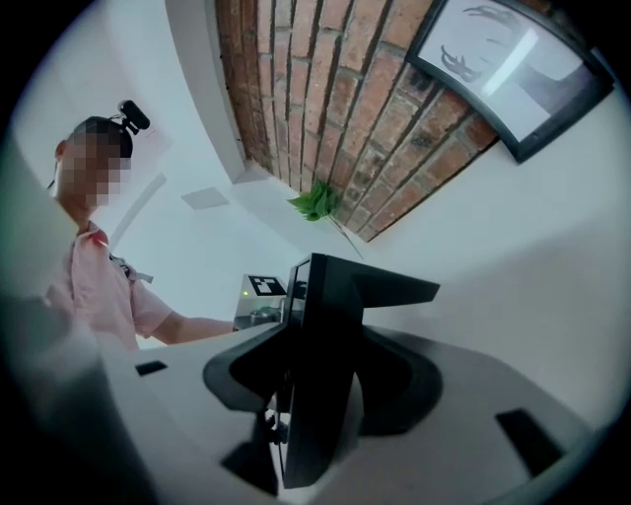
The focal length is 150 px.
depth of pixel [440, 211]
~8.9 inches.

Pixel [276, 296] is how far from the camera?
~7.5 inches.

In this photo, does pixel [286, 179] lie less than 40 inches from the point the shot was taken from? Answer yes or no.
Yes.

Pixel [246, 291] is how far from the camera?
~6.8 inches.

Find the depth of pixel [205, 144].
~15.3 inches.

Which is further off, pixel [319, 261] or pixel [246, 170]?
Pixel [246, 170].

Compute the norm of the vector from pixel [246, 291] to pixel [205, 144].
~22.9 inches.

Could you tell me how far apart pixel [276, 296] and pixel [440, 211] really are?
~12.3 inches.

